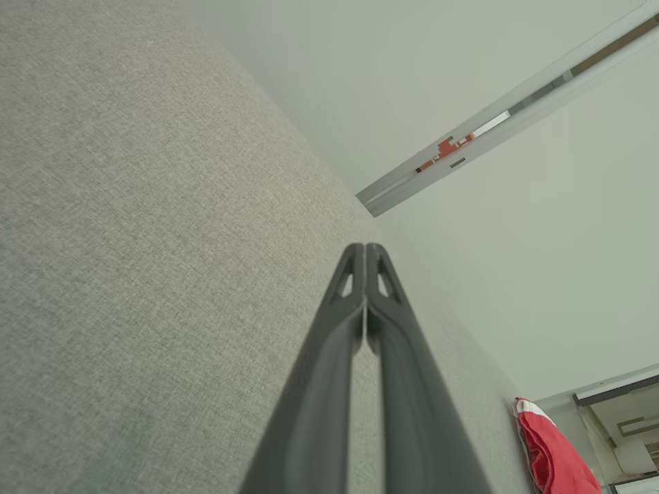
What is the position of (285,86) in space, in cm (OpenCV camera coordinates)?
(-9.1, -34.0, 70.0)

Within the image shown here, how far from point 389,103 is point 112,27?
52.8cm

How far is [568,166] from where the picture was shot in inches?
26.52

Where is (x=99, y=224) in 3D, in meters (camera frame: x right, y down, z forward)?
(-0.122, -0.012, 0.183)

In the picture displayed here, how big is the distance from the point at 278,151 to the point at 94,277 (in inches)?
8.93

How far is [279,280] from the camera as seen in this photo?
0.859ft

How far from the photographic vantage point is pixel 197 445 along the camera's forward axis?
173 mm

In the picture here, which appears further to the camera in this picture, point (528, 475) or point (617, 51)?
point (617, 51)

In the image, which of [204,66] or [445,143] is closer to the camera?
[204,66]

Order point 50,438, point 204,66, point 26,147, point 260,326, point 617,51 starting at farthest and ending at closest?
1. point 617,51
2. point 204,66
3. point 260,326
4. point 26,147
5. point 50,438

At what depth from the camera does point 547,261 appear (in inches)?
32.02

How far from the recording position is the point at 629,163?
2.123ft

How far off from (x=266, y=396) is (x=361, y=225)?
264mm

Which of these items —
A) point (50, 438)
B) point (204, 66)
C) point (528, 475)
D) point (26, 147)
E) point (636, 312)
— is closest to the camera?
point (50, 438)

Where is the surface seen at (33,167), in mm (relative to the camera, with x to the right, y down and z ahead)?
(-149, -40, 172)

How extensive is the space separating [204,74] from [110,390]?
11.25 inches

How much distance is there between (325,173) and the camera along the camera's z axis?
422 mm

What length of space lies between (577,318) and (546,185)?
45.2 centimetres

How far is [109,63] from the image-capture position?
23.9 cm

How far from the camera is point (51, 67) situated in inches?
8.02

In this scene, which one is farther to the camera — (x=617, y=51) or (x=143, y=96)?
(x=617, y=51)

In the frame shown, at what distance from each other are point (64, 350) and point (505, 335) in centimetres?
108.5

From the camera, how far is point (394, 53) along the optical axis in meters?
0.626
